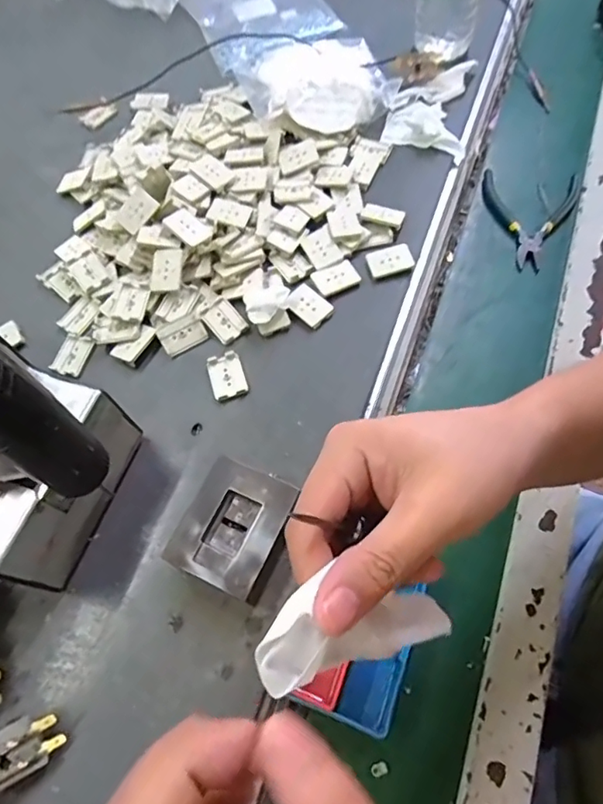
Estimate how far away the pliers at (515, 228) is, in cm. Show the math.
Edge pixels: (486, 169), (536, 273)
Physical span across the view ≈ 11.2 cm
Span in the image = sqrt((536 - 486)^2 + (273 - 169)^2) = 115 px
Focal length ≈ 530 px
Depth = focal length * physical span / span in the image = 530 * 11.2 / 115 = 51.6 cm
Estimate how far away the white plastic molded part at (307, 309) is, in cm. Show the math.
Edge pixels: (291, 291), (325, 320)
Physical span across the view ≈ 3.8 cm
Span in the image = sqrt((325 - 291)^2 + (320 - 291)^2) = 45 px
Depth = focal length * physical span / span in the image = 530 * 3.8 / 45 = 44.8 cm
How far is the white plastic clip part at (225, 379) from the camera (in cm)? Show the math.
Edge pixels: (213, 356), (228, 401)
Physical span across the view ≈ 3.8 cm
Span in the image = sqrt((228 - 213)^2 + (401 - 356)^2) = 47 px
Depth = focal length * physical span / span in the image = 530 * 3.8 / 47 = 42.9 cm
